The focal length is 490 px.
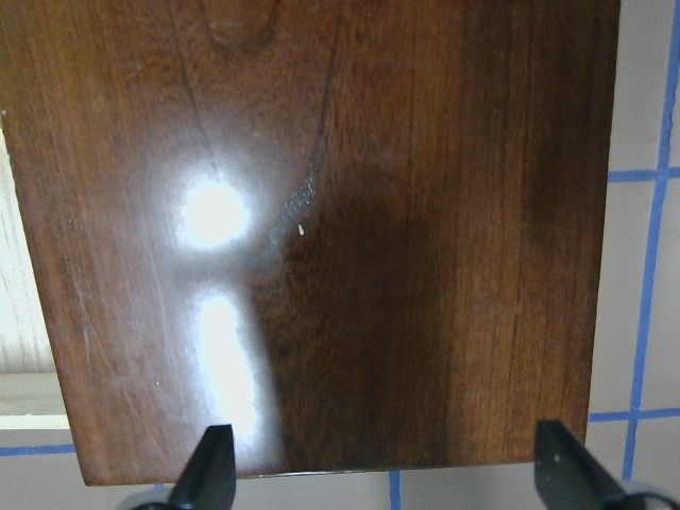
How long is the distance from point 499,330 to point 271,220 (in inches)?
4.71

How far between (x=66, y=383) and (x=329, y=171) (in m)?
0.163

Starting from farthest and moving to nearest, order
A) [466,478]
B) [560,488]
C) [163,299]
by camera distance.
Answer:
[466,478], [163,299], [560,488]

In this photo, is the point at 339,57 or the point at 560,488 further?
the point at 339,57

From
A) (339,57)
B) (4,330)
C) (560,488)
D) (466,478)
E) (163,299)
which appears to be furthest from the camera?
(466,478)

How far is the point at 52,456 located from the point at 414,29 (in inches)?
20.55

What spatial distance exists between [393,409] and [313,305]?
0.068 meters

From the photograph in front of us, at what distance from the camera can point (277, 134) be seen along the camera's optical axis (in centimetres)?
20.8

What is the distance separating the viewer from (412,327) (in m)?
0.234

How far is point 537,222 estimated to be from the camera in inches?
8.70

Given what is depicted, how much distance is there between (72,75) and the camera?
0.657ft

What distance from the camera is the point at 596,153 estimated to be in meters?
0.213

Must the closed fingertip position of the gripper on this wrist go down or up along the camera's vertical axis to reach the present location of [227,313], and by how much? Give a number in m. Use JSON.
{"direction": "up", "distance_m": 0.031}

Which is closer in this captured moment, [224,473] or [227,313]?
[224,473]

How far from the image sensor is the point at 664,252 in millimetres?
446

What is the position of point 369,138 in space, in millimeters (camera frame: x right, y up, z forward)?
(11, 50, 210)

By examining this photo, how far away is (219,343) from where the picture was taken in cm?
23.4

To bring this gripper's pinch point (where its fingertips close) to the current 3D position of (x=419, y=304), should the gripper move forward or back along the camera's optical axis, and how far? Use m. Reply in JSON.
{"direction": "forward", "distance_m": 0.071}

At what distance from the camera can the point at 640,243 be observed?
443 millimetres

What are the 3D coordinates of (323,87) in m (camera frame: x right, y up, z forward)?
(-0.008, 0.070, 0.204)

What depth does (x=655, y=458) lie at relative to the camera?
1.650 feet

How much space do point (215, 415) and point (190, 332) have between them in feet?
0.152

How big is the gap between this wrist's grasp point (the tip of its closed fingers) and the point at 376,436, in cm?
9.7

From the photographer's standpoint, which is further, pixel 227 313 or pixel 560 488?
pixel 227 313

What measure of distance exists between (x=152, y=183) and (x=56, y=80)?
0.055 meters

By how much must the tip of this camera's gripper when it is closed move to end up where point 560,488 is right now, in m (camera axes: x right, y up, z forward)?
(0.044, -0.003, -0.032)

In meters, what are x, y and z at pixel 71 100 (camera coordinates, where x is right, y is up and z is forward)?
(-0.112, 0.065, 0.203)
